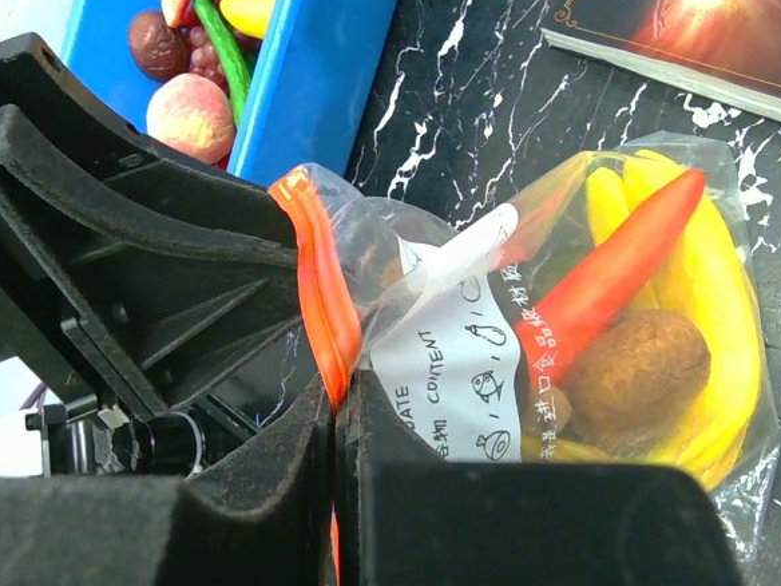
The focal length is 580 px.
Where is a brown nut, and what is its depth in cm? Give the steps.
Pixel: (157, 43)
Edges: (134, 57), (180, 33)
Apparent span = √((180 − 134)² + (57 − 33)²) = 52 px
Actual span ≈ 4.9 cm
Depth = focal length × actual span ÷ apparent span = 580 × 4.9 ÷ 52 = 54.7 cm
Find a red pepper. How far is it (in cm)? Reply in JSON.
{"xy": [653, 221], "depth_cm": 24.0}
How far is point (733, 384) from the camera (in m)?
0.226
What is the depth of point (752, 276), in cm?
29.6
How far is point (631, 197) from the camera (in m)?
0.254
